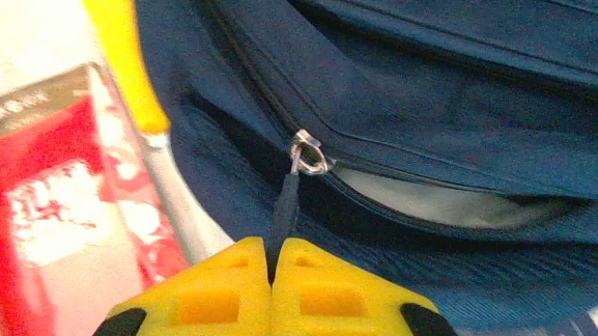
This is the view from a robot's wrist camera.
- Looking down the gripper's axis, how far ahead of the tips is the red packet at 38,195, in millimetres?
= 71
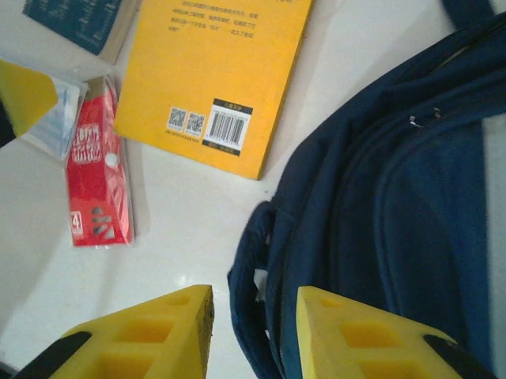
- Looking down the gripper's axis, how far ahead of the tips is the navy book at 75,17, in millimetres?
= 260
